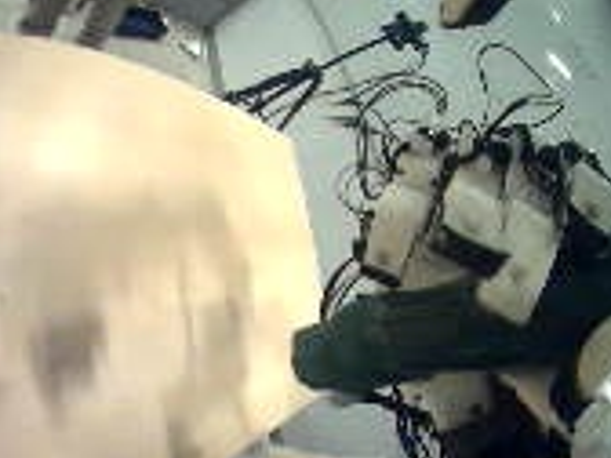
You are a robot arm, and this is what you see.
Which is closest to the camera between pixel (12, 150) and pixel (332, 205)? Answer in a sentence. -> It looks like pixel (12, 150) is nearer.
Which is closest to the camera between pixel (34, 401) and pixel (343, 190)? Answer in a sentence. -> It looks like pixel (34, 401) is nearer.
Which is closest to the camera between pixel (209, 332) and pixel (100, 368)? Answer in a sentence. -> It looks like pixel (100, 368) is nearer.
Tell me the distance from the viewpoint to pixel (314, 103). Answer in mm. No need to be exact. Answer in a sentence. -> I'd say 1269 millimetres.
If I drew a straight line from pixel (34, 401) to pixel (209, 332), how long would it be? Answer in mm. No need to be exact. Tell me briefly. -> ~264 millimetres
